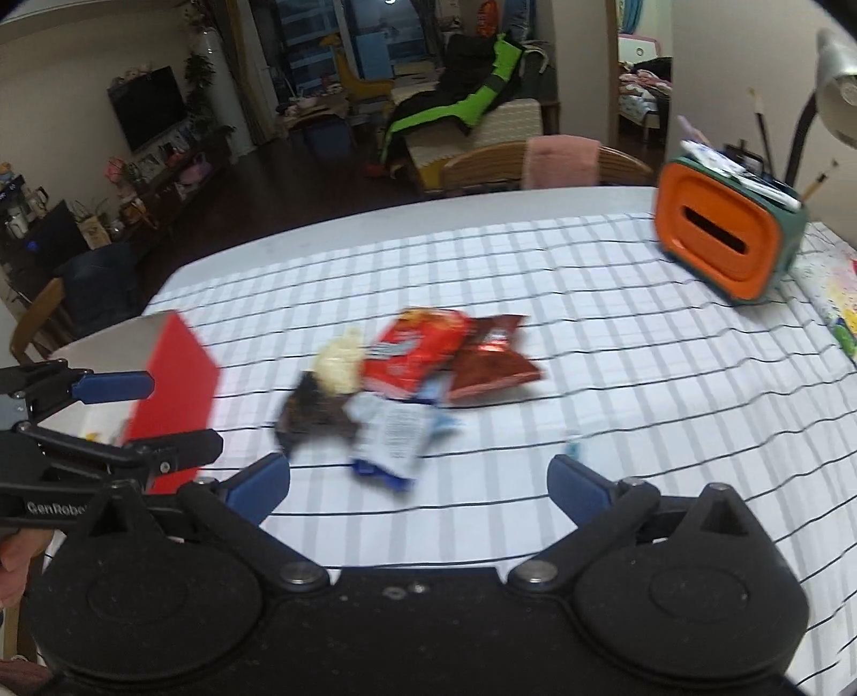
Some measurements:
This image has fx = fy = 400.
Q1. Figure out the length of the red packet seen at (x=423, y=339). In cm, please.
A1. around 10.2cm

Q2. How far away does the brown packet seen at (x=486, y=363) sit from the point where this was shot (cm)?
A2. I'd say 33.4cm.

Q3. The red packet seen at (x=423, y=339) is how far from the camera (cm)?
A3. Close to 35.0cm.

